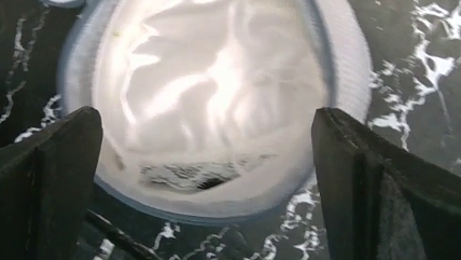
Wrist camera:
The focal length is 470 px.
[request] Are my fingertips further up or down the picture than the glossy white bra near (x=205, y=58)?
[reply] down
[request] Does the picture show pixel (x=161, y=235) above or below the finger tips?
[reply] below
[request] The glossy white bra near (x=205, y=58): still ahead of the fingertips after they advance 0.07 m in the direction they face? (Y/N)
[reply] Y
